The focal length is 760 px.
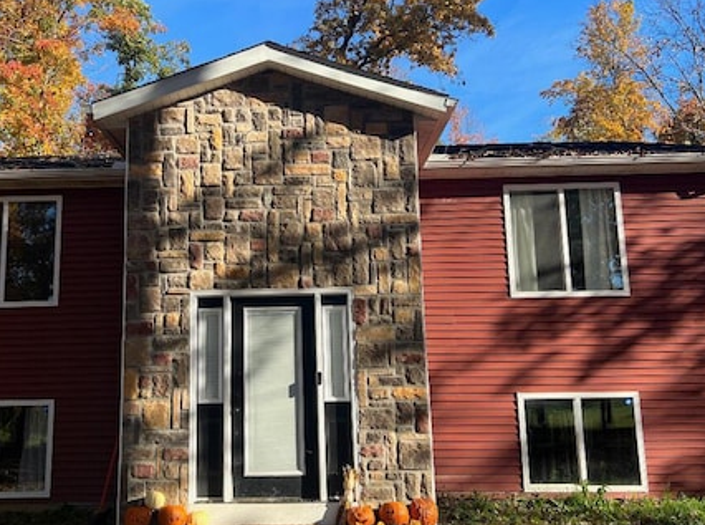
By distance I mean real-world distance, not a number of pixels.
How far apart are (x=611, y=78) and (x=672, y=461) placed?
17767 mm

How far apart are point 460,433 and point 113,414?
165 inches

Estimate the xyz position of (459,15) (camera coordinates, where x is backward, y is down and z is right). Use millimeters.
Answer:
(-19554, -6321, 2714)

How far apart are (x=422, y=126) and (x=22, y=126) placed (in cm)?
1341

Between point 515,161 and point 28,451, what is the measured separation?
270 inches

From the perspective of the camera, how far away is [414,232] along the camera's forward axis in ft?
25.4

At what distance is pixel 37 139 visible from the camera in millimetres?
18384

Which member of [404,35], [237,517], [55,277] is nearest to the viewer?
[237,517]

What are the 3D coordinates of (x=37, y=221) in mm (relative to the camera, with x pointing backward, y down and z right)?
(-9329, -522, -3996)

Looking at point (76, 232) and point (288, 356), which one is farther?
point (76, 232)

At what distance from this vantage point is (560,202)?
9.78 m

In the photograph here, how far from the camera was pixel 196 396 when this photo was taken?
7364mm

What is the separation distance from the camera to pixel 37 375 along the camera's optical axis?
901 centimetres

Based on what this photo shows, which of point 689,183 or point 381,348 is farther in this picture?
point 689,183

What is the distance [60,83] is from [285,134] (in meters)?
14.1

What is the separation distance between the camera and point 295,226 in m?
7.69

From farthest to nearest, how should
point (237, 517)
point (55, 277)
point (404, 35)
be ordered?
point (404, 35) → point (55, 277) → point (237, 517)

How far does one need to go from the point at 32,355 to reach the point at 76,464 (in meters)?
1.42

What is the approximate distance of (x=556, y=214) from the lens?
9.78 m

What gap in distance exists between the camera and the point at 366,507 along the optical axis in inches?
281

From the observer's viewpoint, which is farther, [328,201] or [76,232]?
[76,232]

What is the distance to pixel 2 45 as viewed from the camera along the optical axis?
1874 centimetres

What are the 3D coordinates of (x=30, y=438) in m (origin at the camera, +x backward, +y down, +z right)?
(-8.93, 2.11, -3.87)
